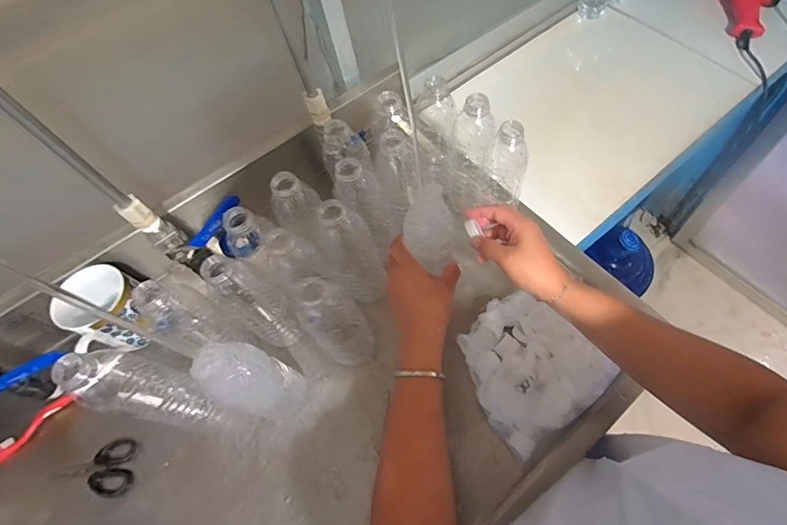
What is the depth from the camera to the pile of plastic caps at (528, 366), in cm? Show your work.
Edge pixels: (477, 317), (577, 418)
Real size across the line of sight ≈ 18.5 cm
Size in pixels = √((577 - 477)² + (418 - 317)²) = 142 px
Focal length ≈ 420 px
Distance = focal length × real size / size in pixels = 420 × 18.5 / 142 = 54.7 cm
